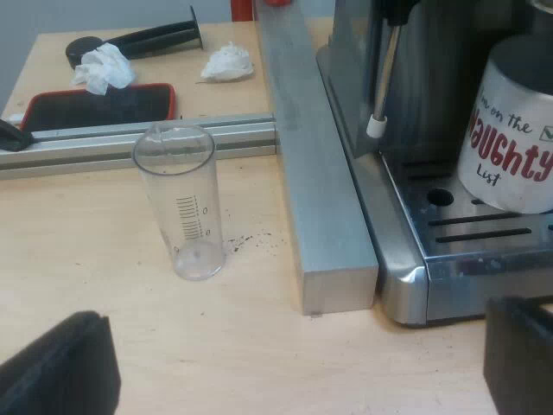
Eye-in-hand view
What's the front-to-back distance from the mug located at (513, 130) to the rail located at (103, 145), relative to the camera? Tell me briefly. 14.2 cm, approximately.
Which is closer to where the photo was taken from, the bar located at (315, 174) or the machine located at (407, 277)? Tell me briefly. The nearer one is the machine.
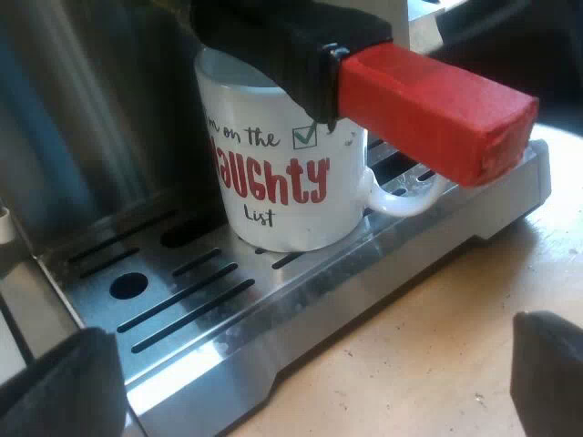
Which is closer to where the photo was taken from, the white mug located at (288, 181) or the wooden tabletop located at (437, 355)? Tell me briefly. The nearer one is the white mug.
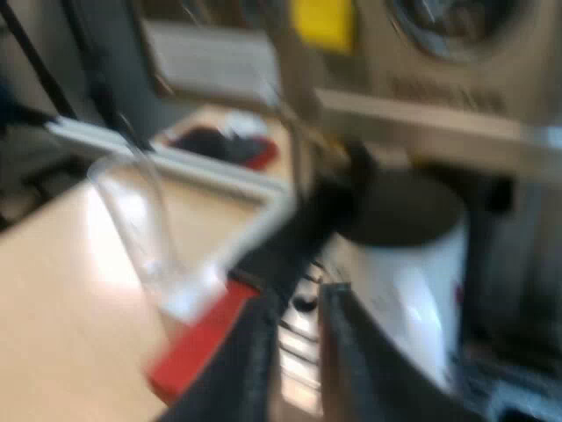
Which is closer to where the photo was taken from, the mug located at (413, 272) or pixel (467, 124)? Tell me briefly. The nearer one is pixel (467, 124).
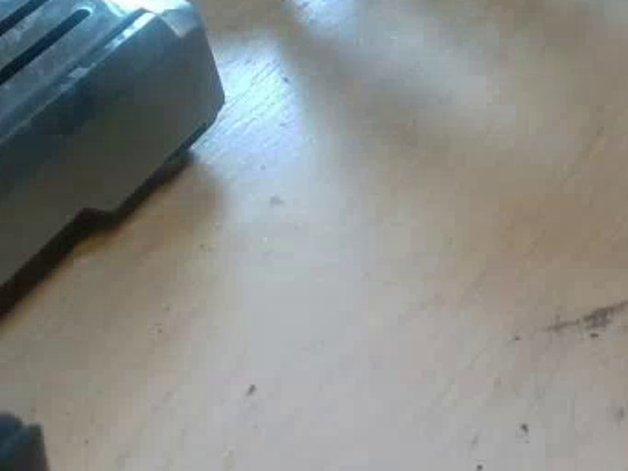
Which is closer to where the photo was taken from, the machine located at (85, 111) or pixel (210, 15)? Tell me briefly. The nearer one is the machine located at (85, 111).
